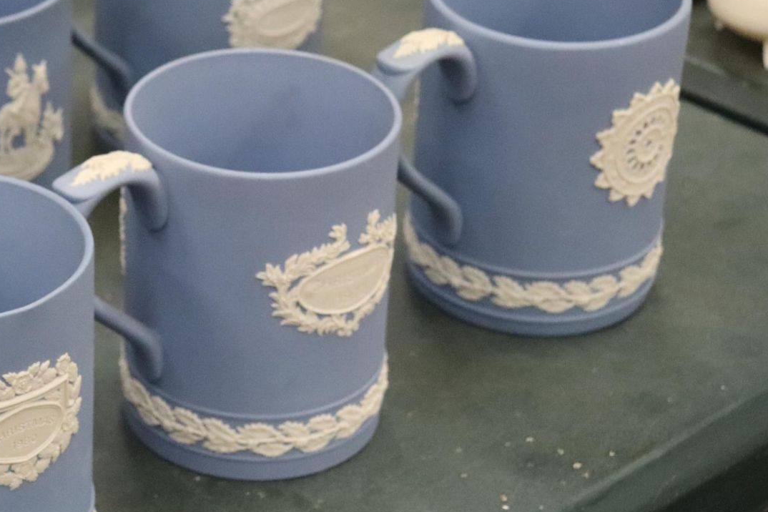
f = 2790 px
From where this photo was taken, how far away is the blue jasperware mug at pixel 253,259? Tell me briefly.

The blue jasperware mug at pixel 253,259 is at a depth of 0.800 m.

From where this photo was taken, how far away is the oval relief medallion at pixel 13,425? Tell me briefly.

The oval relief medallion at pixel 13,425 is at a depth of 0.748 m.

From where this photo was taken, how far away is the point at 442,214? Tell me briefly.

The point at 442,214 is at a depth of 0.893 m.

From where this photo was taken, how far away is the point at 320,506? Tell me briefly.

The point at 320,506 is at a depth of 0.827 m.

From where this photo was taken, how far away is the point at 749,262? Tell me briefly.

The point at 749,262 is at a depth of 0.939 m.

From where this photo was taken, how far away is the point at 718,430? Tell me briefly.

The point at 718,430 is at a depth of 0.858 m.

